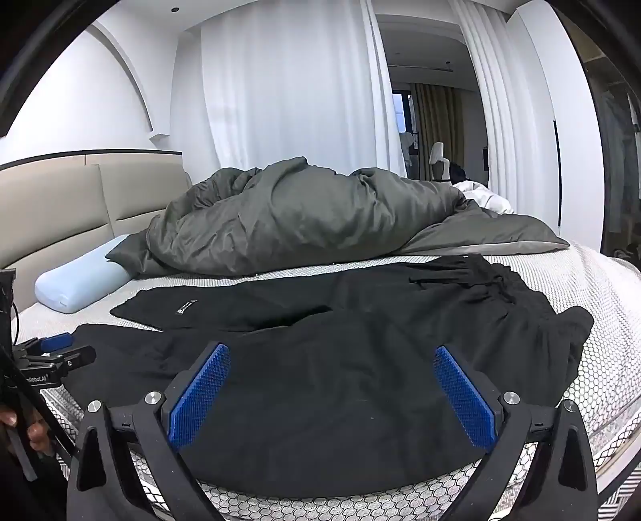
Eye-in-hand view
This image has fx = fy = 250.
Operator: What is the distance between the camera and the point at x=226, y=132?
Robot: It's about 155.2 cm away.
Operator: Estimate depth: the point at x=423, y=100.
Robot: 294.1 cm from the camera.
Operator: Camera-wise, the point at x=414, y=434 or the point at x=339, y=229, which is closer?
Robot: The point at x=414, y=434 sits closer.
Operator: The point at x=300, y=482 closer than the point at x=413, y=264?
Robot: Yes
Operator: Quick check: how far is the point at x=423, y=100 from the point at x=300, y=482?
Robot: Best guess: 424.4 cm.
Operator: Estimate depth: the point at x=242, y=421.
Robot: Estimated at 18.4 cm.
